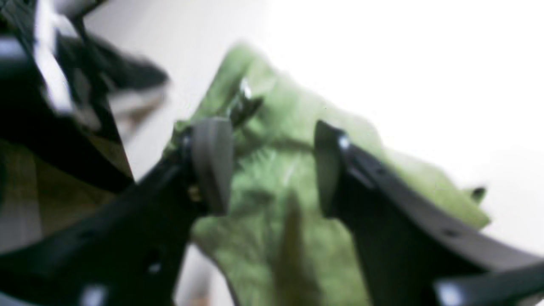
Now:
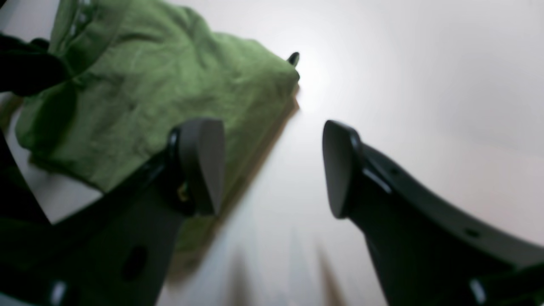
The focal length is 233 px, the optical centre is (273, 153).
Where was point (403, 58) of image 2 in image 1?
out of view
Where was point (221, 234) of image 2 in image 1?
out of view
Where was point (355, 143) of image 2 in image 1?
on the gripper
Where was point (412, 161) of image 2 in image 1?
out of view
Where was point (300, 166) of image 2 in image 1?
out of view
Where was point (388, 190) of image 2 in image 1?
on the gripper
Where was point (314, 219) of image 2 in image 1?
out of view
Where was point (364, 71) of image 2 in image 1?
out of view
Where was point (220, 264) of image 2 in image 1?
out of view
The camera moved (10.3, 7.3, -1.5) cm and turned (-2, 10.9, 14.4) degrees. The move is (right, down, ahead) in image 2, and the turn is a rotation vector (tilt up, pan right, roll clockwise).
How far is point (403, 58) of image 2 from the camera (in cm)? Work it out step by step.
Match in image 1: out of view, so can't triangulate
Estimated depth ≈ 20.2 cm
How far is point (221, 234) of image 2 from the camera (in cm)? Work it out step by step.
Match in image 1: out of view, so can't triangulate
Estimated depth ≈ 17.9 cm
